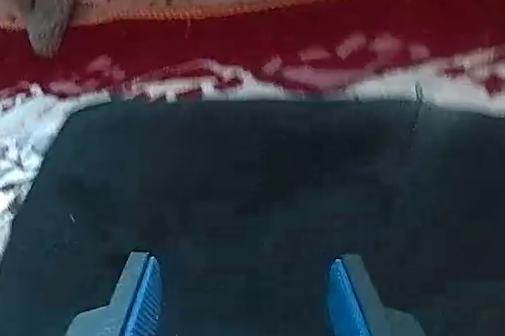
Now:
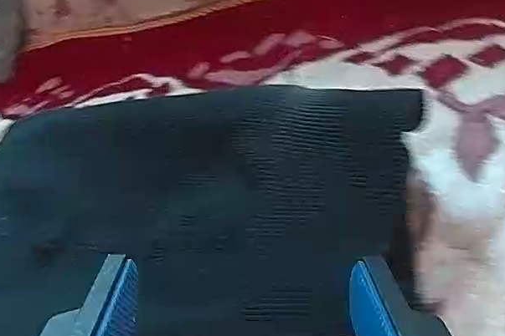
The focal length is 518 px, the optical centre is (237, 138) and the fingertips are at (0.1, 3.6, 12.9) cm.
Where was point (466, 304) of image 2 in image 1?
out of view
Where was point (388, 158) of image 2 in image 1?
out of view
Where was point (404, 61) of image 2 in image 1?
[501, 81]
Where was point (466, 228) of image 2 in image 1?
out of view
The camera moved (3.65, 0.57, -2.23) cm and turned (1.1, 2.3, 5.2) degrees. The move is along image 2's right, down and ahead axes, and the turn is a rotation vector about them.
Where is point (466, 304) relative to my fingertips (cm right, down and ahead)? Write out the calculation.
Same point in image 1: out of view, so can't triangulate
Estimated depth ≈ 16.6 cm
Right of the camera ≈ 8.2 cm
Down from the camera ≈ 6.0 cm
Offset = (right, down, depth) - fingertips = (8.2, 6.0, 16.6) - (0.1, 3.6, 12.9) = (8.1, 2.4, 3.7) cm
Would closing now pinch that exact spot? no
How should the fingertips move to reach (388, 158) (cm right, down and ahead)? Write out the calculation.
Same point in image 1: out of view, so can't triangulate
Estimated depth ≈ 16.9 cm
Right of the camera ≈ 5.1 cm
Down from the camera ≈ 0.7 cm
Offset = (right, down, depth) - fingertips = (5.1, 0.7, 16.9) - (0.1, 3.6, 12.9) = (5.0, -2.9, 4.0) cm
Would closing now pinch that exact spot? no
